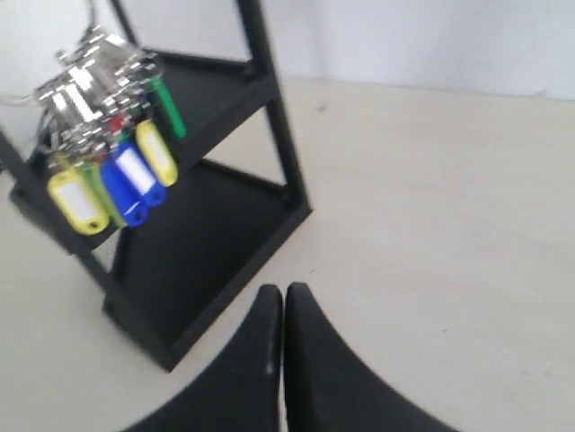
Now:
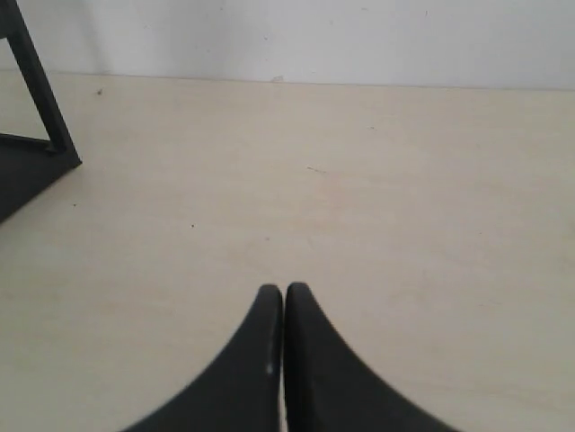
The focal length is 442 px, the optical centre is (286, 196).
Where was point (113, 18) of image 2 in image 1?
[341, 27]
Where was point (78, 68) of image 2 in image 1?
[299, 75]
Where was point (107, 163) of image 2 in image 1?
[338, 213]
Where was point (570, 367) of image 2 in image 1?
out of view
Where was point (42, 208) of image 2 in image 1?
[280, 266]
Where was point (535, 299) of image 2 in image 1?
out of view
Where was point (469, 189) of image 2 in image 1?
out of view
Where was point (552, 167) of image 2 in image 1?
out of view
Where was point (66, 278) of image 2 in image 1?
hidden
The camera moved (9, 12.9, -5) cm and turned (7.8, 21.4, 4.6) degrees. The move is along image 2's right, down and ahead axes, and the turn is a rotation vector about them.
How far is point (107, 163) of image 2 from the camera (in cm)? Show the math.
Same point in image 1: (338, 213)
Lens distortion: small
Without the rotation = (338, 213) rotated by (-7.8, -21.4, -4.6) degrees = (173, 278)
Disparity in y = 278 - 163 = 115 px
Pixels from centre = 278 - 196 = 82 px
Depth = (focal length * move down - pixels from centre * move ahead) / disparity = (442 * 12.9 - 82 * (-5)) / 115 = (5701.8 - (-410)) / 115 = 6111.8 / 115 = 53.1 cm
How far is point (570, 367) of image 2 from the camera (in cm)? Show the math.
Same point in image 1: out of view, so can't triangulate
Estimated depth ~ 28.3 cm
